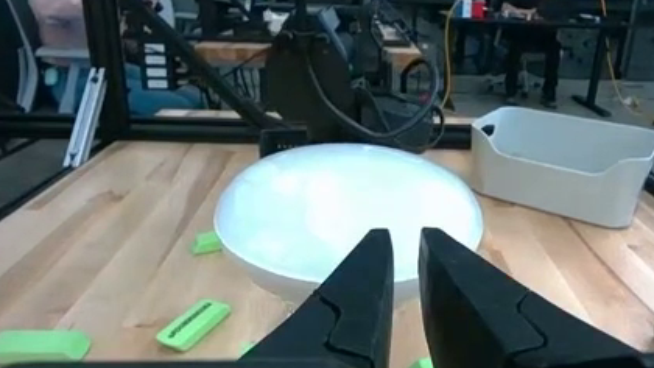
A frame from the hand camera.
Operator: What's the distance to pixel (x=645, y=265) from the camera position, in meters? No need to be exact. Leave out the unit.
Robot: 0.45
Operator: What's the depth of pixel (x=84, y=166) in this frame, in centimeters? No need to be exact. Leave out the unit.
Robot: 68
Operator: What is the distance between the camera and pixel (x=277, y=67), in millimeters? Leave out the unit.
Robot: 349
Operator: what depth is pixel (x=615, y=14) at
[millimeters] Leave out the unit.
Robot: 3591
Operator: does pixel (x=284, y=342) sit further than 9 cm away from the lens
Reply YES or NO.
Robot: NO
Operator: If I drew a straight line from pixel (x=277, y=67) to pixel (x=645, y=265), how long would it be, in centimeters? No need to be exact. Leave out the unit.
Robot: 37
